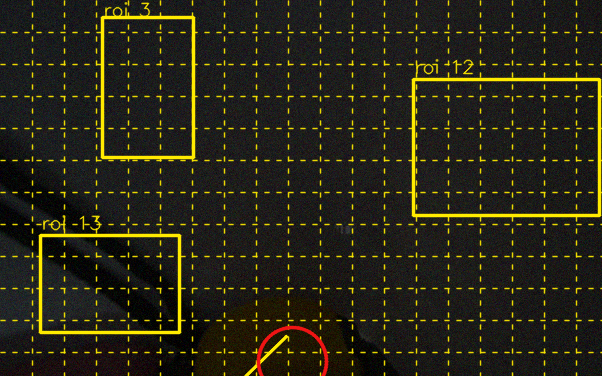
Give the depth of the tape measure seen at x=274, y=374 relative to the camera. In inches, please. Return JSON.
{"value_in": 2.5}
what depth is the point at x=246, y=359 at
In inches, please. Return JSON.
{"value_in": 2.5}
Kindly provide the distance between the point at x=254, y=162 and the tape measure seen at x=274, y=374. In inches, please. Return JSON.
{"value_in": 2.1}
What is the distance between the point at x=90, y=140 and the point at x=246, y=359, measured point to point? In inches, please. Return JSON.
{"value_in": 2.5}
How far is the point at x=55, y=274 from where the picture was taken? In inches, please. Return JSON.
{"value_in": 2.8}
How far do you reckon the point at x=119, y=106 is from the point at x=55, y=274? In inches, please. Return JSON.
{"value_in": 2.1}
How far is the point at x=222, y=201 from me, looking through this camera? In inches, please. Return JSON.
{"value_in": 2.8}
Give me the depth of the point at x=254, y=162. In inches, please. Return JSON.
{"value_in": 2.7}
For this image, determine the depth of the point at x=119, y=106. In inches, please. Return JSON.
{"value_in": 2.3}
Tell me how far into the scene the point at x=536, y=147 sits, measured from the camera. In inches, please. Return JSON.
{"value_in": 3.4}
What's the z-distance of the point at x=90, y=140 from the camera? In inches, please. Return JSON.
{"value_in": 2.3}
